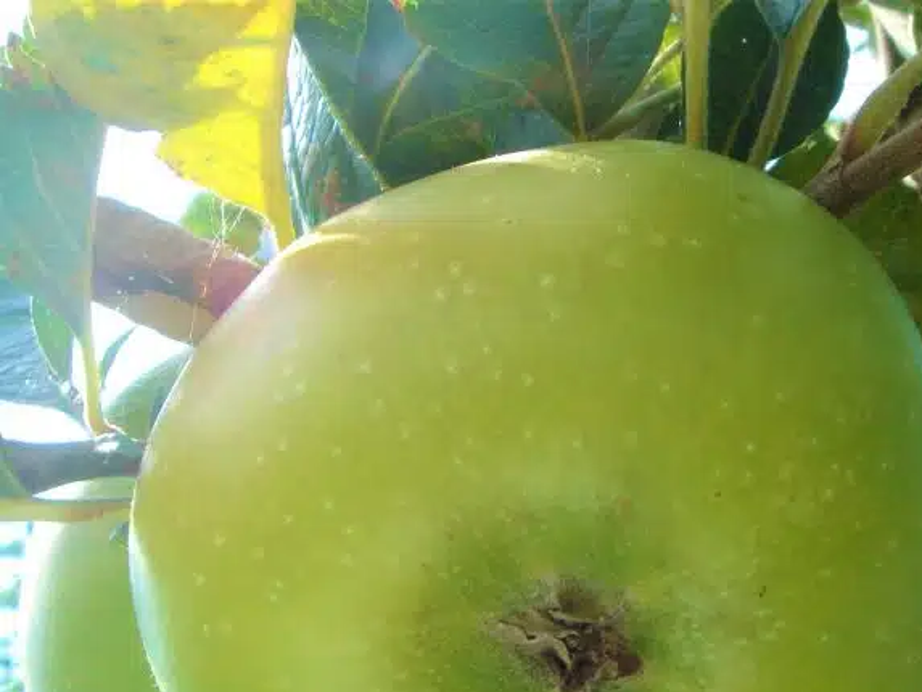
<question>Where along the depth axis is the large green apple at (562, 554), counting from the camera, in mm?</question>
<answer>195</answer>
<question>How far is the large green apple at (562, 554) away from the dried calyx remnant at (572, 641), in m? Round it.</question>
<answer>0.01</answer>
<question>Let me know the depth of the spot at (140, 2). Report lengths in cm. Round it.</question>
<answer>22</answer>
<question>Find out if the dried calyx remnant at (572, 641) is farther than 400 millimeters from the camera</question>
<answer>no</answer>
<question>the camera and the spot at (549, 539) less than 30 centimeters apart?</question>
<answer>yes</answer>
